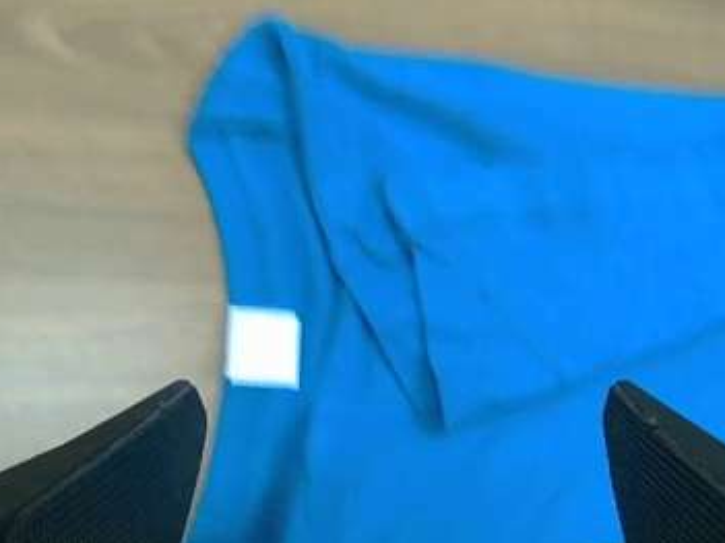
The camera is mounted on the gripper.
How far from the white label @ [263, 347] is the shirt @ [635, 269] (cm)?
15.3 cm
How far from the surface at [647, 240] is the surface at [711, 56] (cm)?
10.6 cm
How far from the surface at [44, 257] is the surface at [707, 529] (cm)?
24.5 cm
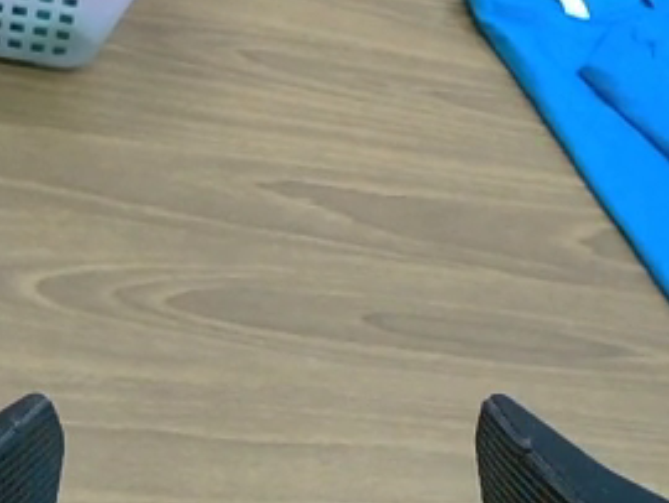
How far from the surface at [353, 224] is the surface at [6, 444] (cm)?
38.4 cm
How far from the surface at [58, 117] is the surface at [595, 127] (cm)?
32.4 cm
How far from the surface at [320, 38] is the surface at [92, 194] (cm)?
18.9 cm
